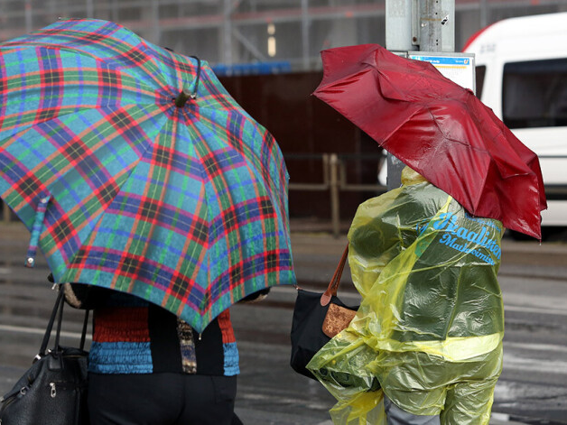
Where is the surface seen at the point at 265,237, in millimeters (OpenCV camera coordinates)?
(-58, 83, 5355)

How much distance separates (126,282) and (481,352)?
175cm

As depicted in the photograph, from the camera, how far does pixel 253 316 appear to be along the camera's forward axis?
1646 cm

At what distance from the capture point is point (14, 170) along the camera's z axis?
15.5ft

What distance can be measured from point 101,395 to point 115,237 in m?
0.57

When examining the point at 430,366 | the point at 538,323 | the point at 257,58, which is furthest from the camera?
the point at 257,58

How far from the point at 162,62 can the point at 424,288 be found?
1280 millimetres

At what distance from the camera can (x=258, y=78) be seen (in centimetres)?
2934

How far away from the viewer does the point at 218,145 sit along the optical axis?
523 centimetres

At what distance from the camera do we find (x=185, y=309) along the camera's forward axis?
474cm

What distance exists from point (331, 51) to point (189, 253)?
202 centimetres

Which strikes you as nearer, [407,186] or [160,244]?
[160,244]

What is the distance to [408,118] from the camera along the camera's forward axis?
19.7 ft

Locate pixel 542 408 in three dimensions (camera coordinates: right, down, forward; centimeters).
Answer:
(173, 131, 1088)

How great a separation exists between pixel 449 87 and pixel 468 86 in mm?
1333

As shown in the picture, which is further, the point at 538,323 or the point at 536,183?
the point at 538,323

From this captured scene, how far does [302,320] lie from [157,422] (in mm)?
1431

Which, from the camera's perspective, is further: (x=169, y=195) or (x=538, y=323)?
(x=538, y=323)

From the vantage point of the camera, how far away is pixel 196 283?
483 centimetres

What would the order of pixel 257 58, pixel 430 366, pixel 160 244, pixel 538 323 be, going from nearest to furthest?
pixel 160 244 → pixel 430 366 → pixel 538 323 → pixel 257 58

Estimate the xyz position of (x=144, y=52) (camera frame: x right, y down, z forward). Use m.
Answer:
(-0.46, -0.53, 5.38)

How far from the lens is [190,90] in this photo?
17.3ft

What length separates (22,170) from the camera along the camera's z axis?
473 cm
